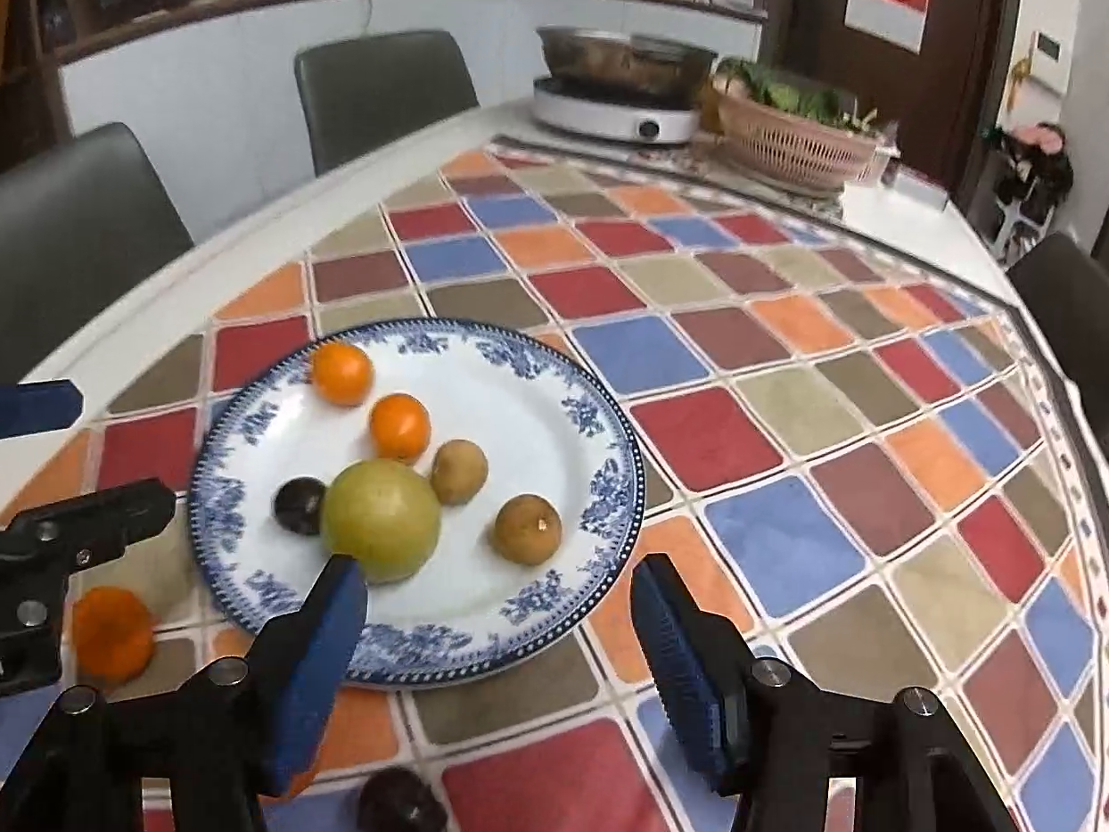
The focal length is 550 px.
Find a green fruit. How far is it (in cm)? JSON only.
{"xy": [379, 509], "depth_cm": 19.9}
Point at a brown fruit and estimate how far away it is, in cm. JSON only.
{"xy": [527, 533], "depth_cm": 21.4}
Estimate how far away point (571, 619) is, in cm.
19.8
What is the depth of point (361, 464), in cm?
21.1
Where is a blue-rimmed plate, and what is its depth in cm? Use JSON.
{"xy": [552, 432], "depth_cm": 27.8}
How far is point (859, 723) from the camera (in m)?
0.064
